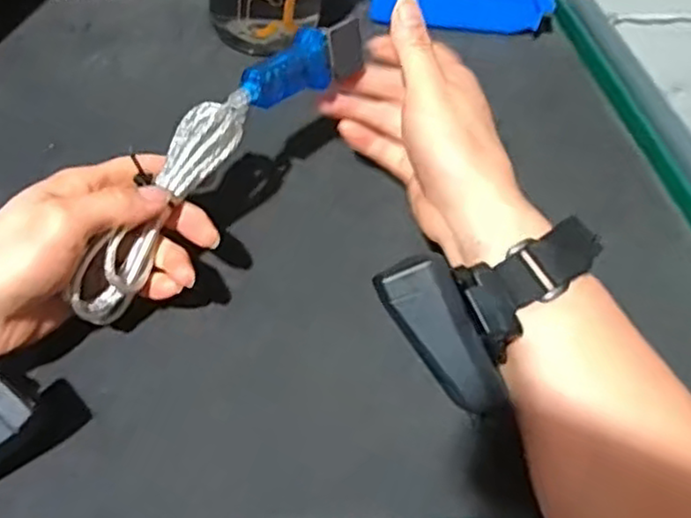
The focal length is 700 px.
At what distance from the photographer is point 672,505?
31.5cm

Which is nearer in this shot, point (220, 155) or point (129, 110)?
point (220, 155)

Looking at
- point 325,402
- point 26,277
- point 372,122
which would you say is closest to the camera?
point 26,277

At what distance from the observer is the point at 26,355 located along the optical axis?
1.157ft

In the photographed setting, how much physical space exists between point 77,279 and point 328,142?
213mm

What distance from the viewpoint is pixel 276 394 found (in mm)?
384

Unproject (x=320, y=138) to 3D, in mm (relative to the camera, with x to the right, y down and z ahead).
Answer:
(-19, -83, 480)

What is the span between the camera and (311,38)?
39.4cm

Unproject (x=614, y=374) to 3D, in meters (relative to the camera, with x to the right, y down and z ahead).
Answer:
(0.108, 0.045, 0.330)

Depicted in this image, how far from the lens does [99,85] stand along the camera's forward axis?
0.48 metres

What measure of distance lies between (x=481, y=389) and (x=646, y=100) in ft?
1.12

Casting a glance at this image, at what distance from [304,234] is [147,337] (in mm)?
116

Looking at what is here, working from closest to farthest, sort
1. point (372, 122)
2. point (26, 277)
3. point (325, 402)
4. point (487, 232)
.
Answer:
point (26, 277), point (487, 232), point (325, 402), point (372, 122)

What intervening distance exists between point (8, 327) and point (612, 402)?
0.26m

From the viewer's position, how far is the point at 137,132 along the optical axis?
47.5 cm

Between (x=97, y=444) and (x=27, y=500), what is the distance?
0.04 m

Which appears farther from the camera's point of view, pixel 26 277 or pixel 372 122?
pixel 372 122

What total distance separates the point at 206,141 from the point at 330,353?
13.5cm

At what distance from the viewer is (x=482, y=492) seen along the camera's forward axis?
0.36 meters

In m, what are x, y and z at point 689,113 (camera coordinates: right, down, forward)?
(0.383, -0.173, 0.876)

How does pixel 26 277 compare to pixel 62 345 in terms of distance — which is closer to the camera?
pixel 26 277

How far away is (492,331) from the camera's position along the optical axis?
331 mm

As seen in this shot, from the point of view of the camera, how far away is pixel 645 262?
0.46m
